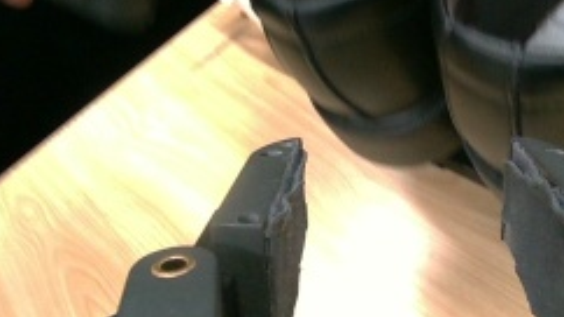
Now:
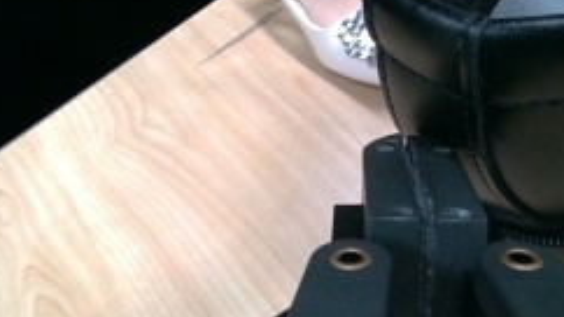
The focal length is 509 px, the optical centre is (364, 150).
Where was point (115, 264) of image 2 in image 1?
[130, 237]
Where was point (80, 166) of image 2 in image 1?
[91, 168]
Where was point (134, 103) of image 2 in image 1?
[131, 114]
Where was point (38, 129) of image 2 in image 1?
[51, 144]
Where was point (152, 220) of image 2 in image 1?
[157, 200]
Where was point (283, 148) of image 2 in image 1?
[259, 132]
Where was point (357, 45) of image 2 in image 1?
hidden
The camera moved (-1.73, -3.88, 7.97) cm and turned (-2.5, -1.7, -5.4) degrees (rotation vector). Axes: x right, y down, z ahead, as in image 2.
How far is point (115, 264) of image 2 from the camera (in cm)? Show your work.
Same point in image 1: (130, 237)
Lens distortion: small
With the camera's turn undone = (130, 237) rotated by (2.5, 1.7, 5.4) degrees = (143, 192)
Disparity in y = 192 - 264 = -72 px
Pixels from centre = 192 - 150 = 42 px
Depth = (focal length * move down - pixels from centre * move ahead) / disparity = (509 * (-3.88) - 42 * 7.97) / (-72) = (-1974.92 - 334.74) / (-72) = -2309.66 / (-72) = 32.1 cm
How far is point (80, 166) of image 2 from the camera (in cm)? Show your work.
Same point in image 1: (91, 168)
Lens distortion: small
With the camera's turn undone = (91, 168) rotated by (2.5, 1.7, 5.4) degrees = (111, 121)
Disparity in y = 121 - 166 = -45 px
Pixels from centre = 121 - 150 = -29 px
Depth = (focal length * move down - pixels from centre * move ahead) / disparity = (509 * (-3.88) - (-29) * 7.97) / (-45) = (-1974.92 - (-231.13)) / (-45) = -1743.79 / (-45) = 38.8 cm
